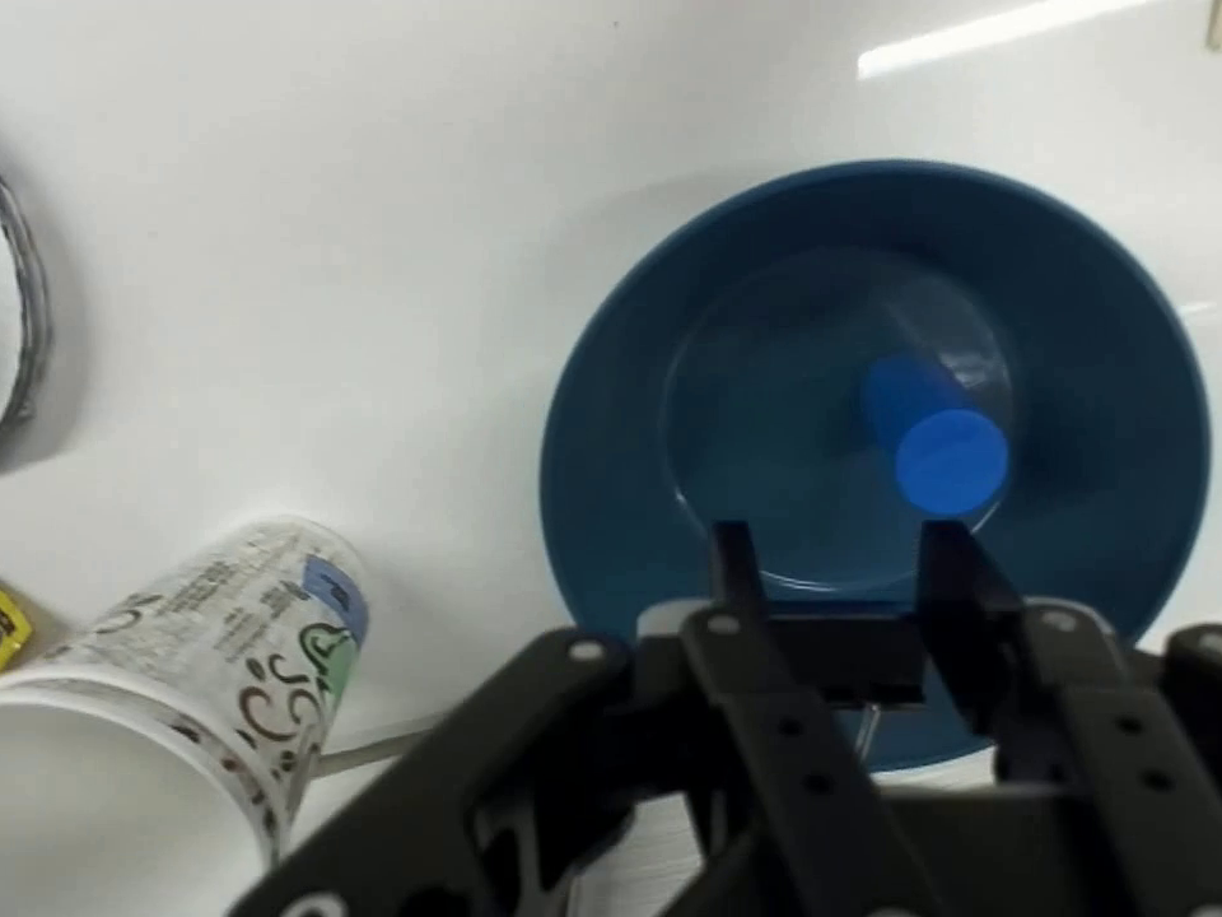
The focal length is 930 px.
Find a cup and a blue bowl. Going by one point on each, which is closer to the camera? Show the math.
Cup: at (103, 781), depth: about 21.2 cm
Blue bowl: at (703, 431), depth: about 30.5 cm
Comparison: 21.2 < 30.5
Answer: cup
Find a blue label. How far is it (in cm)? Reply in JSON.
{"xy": [325, 583], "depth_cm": 30.0}
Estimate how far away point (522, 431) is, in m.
0.311
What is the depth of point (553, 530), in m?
0.251
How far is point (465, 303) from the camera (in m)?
0.295
